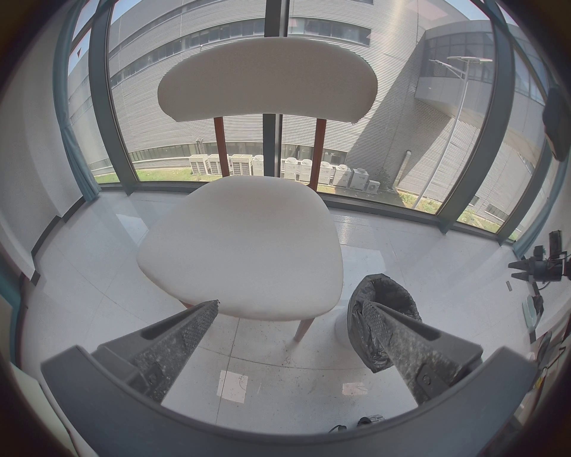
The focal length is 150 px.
| the spot at pixel 388,200 z-depth | 97.8 centimetres. |
| camera range to the spot at pixel 385,270 | 70.1 centimetres. |
| the spot at pixel 261,186 vs the spot at pixel 175,178 closest | The spot at pixel 261,186. |
